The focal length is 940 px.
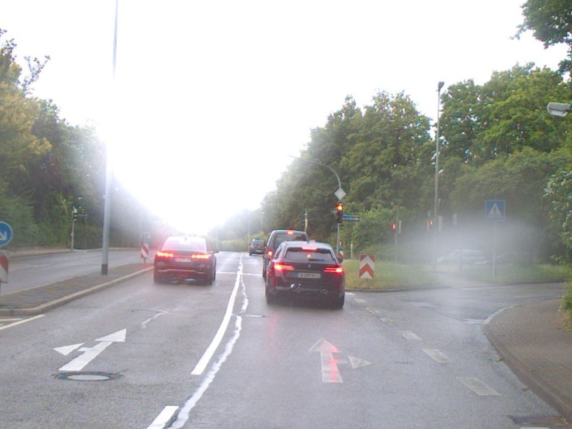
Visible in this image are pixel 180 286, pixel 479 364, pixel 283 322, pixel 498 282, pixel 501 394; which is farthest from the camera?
pixel 498 282

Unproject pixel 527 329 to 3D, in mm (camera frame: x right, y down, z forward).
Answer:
(4644, 2116, 17837)

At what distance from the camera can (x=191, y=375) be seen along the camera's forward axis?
11.0m

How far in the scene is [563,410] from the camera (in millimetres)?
9037

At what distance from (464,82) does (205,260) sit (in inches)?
1970

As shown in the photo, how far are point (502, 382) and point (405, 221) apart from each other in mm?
62754

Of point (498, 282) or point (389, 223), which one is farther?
point (389, 223)

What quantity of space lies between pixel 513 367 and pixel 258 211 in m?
10.6

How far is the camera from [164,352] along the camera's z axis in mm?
13199

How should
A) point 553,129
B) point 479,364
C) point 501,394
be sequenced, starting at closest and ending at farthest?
point 501,394, point 479,364, point 553,129

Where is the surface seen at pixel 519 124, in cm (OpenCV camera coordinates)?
(1791, -662, 7174)

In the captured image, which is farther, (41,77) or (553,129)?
(553,129)

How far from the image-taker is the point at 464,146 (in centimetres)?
7512

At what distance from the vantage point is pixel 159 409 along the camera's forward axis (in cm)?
885

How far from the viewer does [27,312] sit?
57.9ft

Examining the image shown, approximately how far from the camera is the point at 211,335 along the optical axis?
1541cm

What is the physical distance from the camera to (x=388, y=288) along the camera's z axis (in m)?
30.8

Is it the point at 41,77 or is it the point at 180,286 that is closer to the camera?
the point at 180,286

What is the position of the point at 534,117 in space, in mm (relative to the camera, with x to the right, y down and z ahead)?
(17417, -6500, 65441)

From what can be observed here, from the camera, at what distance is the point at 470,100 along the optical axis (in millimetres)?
73723

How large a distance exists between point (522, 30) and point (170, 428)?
256 inches

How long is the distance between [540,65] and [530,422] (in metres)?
69.3

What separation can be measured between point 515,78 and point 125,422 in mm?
70604
